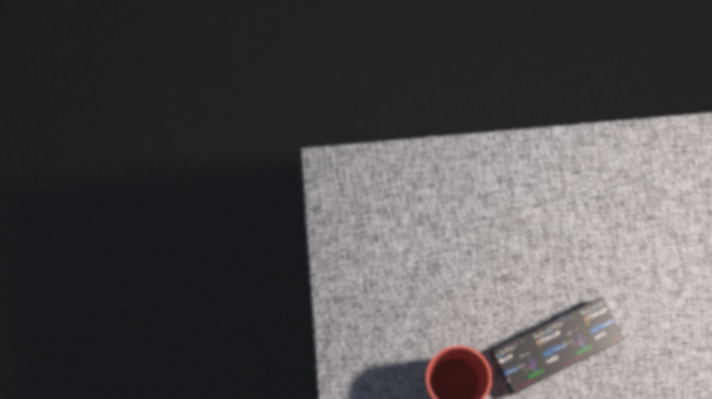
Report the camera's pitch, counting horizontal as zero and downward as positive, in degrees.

77°

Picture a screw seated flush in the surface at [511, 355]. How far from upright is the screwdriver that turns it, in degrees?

0°

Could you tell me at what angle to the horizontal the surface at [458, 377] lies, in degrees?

0°

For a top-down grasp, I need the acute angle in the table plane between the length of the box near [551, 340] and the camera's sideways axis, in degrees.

26°

